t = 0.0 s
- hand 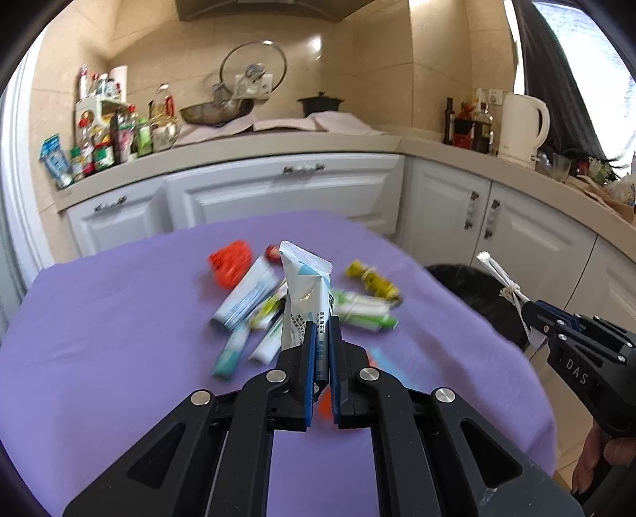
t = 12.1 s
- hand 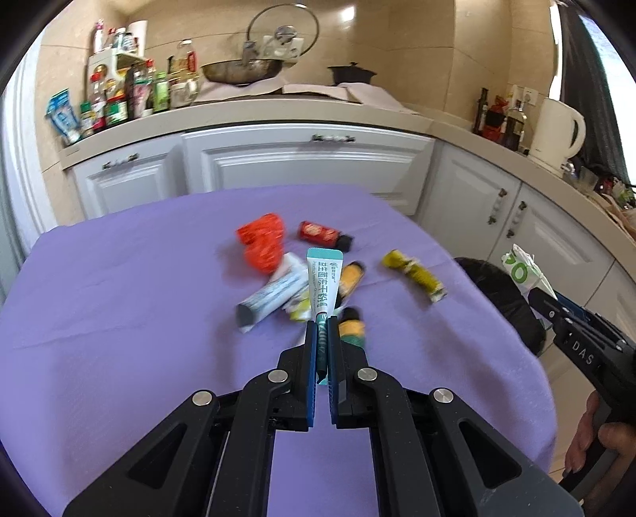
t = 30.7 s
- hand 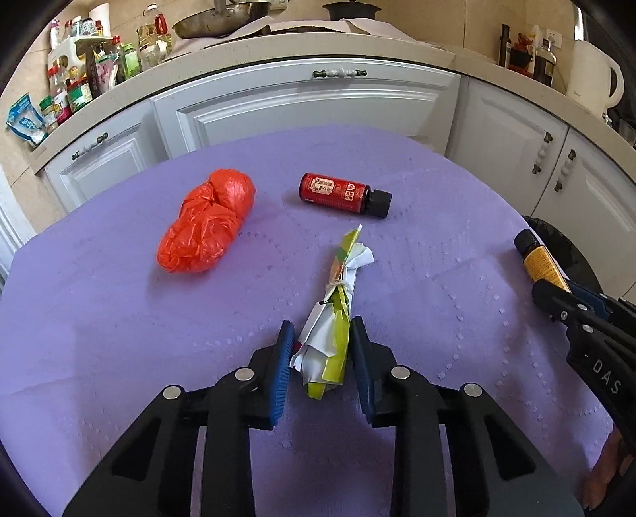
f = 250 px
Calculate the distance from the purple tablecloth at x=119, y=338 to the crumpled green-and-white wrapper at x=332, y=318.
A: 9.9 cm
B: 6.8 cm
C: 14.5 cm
C
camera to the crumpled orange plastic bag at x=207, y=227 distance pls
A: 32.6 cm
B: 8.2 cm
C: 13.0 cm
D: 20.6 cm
C
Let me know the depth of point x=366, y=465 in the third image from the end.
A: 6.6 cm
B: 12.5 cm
B
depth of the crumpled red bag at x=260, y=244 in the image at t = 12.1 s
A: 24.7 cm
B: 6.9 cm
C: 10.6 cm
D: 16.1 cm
A
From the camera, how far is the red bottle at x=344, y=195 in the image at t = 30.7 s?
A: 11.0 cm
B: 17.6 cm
B
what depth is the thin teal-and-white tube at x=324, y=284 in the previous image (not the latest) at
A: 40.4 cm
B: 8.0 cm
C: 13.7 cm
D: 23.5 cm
C
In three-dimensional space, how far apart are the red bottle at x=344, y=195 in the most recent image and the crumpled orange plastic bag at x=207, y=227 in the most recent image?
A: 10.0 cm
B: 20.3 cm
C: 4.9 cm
A
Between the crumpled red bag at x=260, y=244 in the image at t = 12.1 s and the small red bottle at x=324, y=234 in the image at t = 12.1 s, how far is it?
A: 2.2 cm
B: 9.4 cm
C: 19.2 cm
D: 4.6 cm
B
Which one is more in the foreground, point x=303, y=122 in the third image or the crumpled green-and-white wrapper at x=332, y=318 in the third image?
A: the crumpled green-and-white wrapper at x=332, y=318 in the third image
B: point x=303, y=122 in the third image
A
